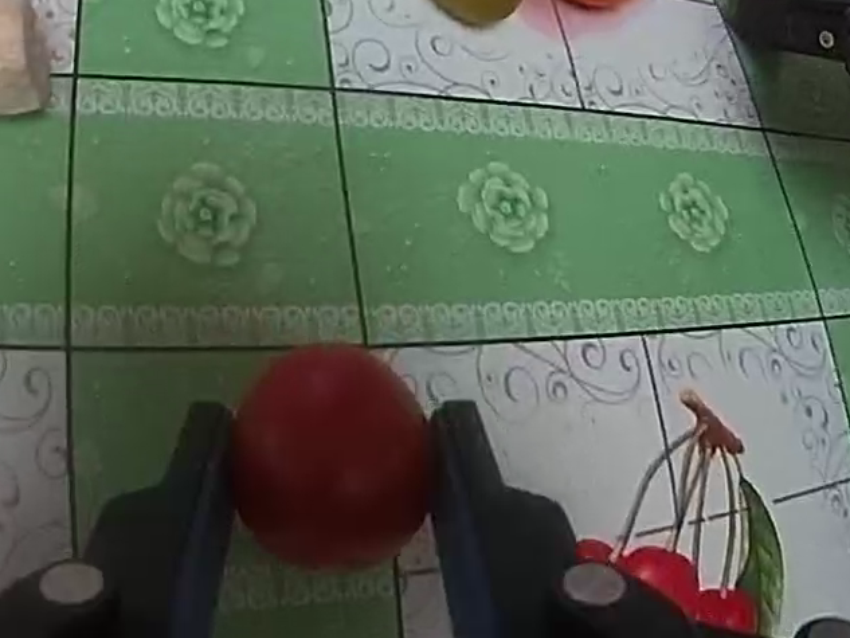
Prompt: The smooth red fruit is how far from the camera (m)? Just the number.
Response: 0.100

Prompt: How wide do my fingers need to spread to hold the smooth red fruit (m)? Just the number.
Response: 0.026

